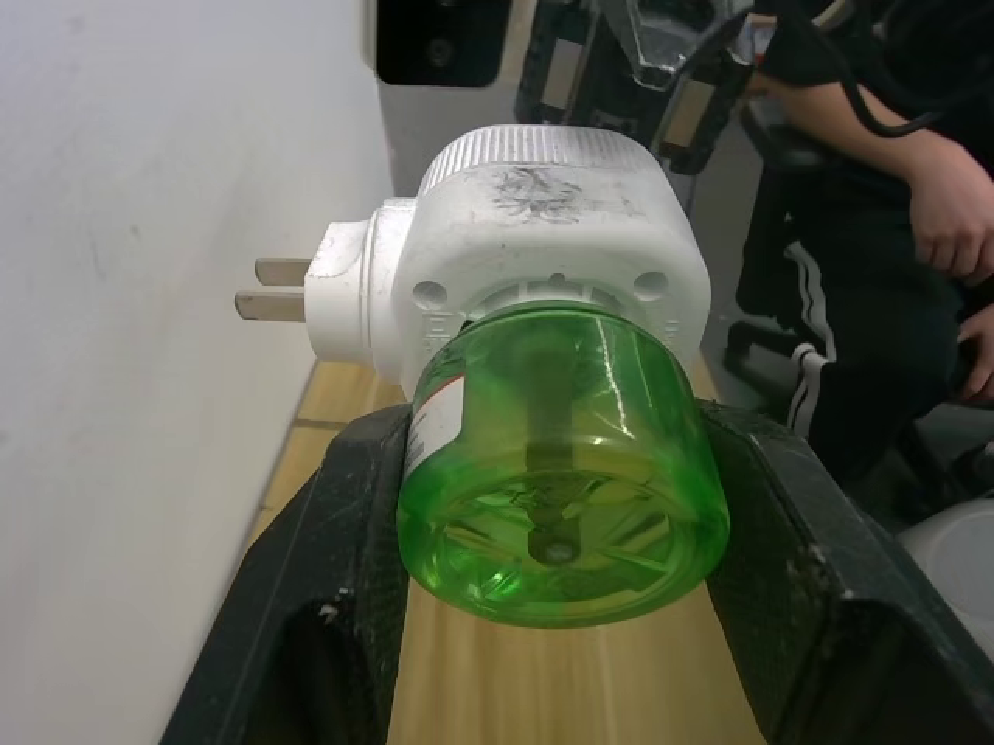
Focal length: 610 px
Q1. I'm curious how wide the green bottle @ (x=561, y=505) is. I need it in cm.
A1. 3.8

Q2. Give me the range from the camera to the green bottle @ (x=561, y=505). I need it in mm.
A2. 72

